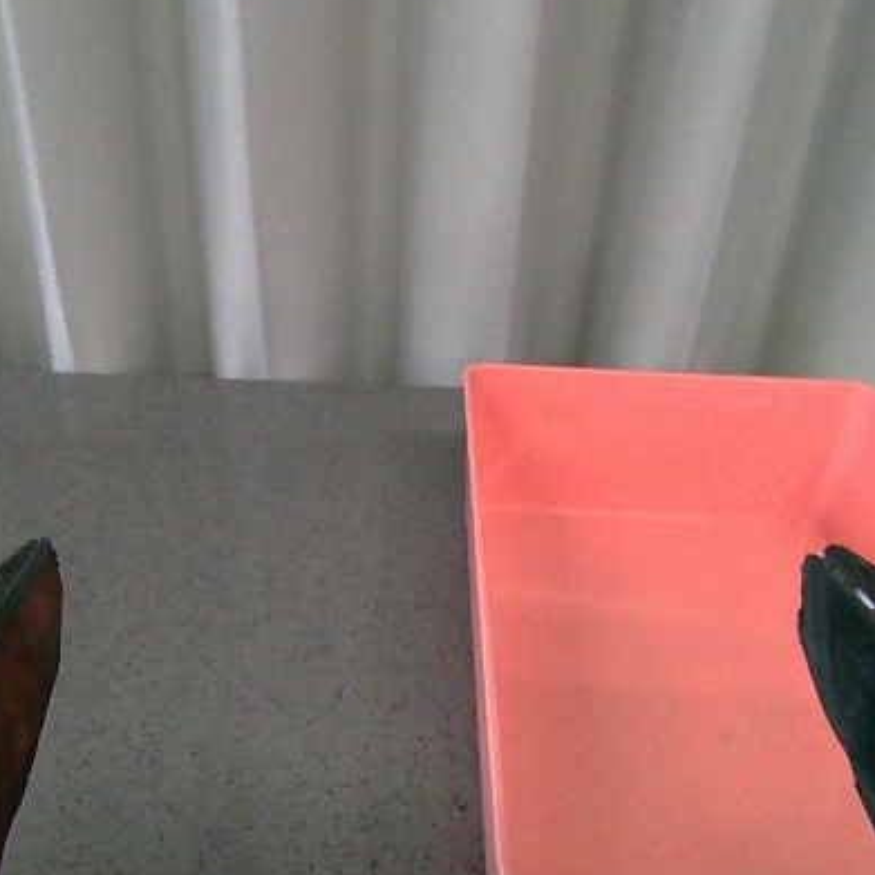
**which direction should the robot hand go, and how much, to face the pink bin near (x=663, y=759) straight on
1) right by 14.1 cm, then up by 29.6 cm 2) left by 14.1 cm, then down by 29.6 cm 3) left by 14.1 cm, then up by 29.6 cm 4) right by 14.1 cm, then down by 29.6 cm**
4

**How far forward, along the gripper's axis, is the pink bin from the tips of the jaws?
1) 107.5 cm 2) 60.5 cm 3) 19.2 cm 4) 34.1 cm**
3

